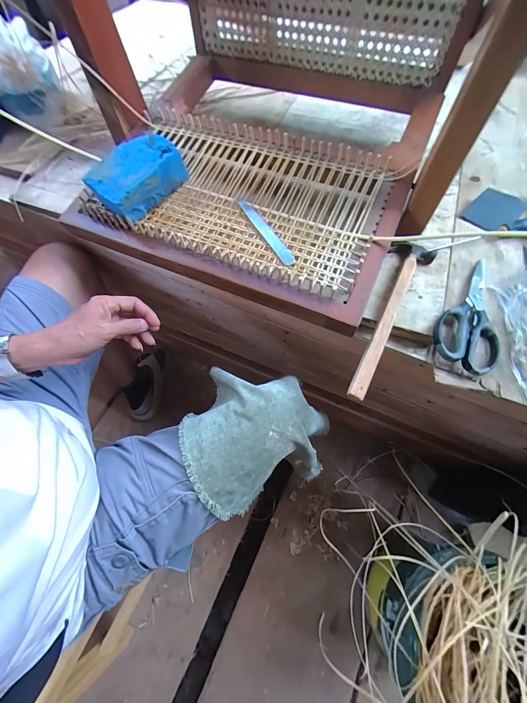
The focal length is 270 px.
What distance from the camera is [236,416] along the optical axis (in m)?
0.360

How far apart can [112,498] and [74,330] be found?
221mm

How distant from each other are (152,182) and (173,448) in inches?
15.13

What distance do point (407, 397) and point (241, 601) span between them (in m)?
0.641

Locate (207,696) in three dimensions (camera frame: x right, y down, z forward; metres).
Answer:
(-0.125, 0.763, 0.603)

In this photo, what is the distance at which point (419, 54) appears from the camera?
473mm

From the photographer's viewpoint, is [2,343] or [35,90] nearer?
[2,343]

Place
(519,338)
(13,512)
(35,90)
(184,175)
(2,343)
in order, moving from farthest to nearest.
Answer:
1. (35,90)
2. (184,175)
3. (519,338)
4. (2,343)
5. (13,512)

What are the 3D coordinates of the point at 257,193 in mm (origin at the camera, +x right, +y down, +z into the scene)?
(-10, -259, 446)

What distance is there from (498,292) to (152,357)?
2.889 ft

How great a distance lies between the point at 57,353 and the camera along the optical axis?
1.100 ft

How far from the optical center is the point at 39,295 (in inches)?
18.73

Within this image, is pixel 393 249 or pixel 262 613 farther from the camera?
pixel 262 613

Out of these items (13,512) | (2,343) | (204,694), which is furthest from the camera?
(204,694)

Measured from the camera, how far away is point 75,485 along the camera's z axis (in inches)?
12.58

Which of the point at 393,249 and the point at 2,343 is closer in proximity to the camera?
the point at 2,343

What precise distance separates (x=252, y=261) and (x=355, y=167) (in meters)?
0.237

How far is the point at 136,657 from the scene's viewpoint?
2.057ft

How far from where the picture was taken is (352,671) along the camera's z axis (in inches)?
23.32

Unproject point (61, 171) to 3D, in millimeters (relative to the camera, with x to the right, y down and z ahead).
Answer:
(-398, -353, 536)

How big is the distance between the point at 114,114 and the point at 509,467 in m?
1.008

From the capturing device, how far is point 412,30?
0.454 m

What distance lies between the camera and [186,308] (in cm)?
60.9
